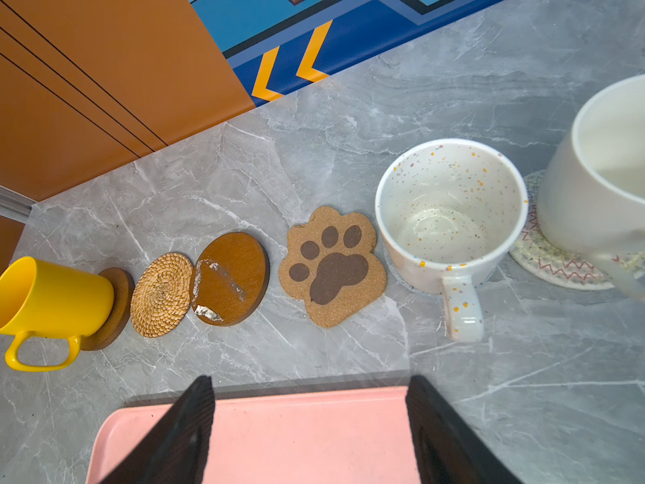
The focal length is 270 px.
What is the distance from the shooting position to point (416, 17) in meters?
0.38

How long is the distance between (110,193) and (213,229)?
0.930 feet

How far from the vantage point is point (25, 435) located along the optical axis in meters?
0.36

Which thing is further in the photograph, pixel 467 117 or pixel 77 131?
pixel 77 131

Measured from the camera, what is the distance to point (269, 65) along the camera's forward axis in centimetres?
41.6

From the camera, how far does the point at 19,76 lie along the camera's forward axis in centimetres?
38.3

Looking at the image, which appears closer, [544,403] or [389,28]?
[544,403]

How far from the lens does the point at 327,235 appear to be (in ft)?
1.01

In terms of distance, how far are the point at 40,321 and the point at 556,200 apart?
1.632ft

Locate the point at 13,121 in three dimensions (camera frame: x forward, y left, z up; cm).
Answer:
(44.2, 53.0, 19.4)

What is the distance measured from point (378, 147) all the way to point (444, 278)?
0.21 meters

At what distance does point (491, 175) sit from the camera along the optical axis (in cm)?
19.1

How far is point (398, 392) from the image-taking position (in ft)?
0.76

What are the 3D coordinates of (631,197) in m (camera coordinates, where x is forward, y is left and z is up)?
(0.141, -0.154, 0.021)

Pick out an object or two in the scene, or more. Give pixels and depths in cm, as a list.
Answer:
- speckled cup (451, 217): 26.0 cm

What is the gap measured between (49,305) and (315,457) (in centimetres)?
32.7

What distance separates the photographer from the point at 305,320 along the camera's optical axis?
0.947 ft

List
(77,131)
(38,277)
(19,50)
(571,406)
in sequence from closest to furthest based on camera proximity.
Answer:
1. (571,406)
2. (38,277)
3. (19,50)
4. (77,131)
